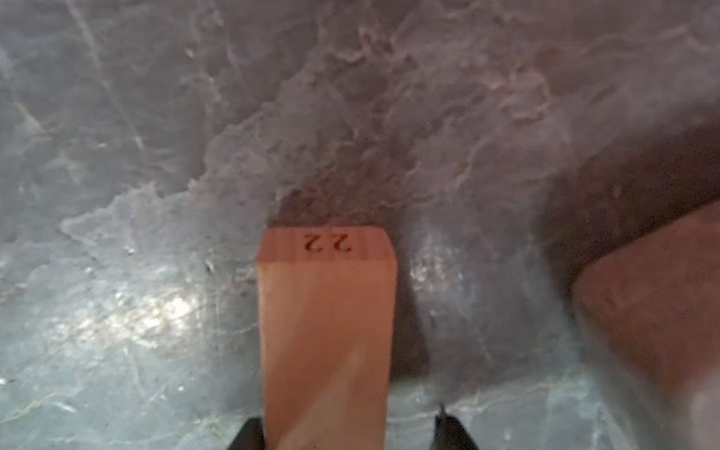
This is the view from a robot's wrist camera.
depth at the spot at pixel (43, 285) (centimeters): 8.7
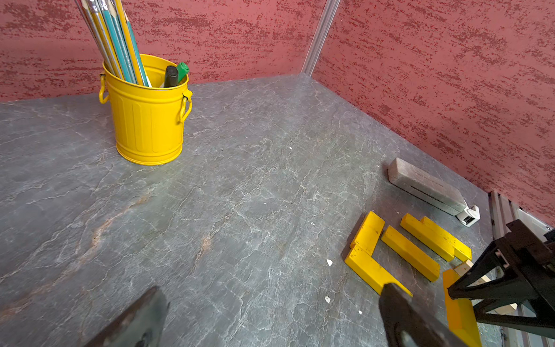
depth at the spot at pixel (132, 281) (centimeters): 21.9
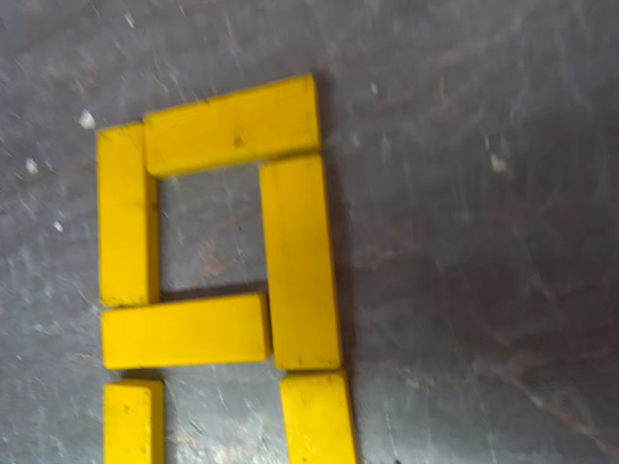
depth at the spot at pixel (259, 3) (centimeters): 22.6
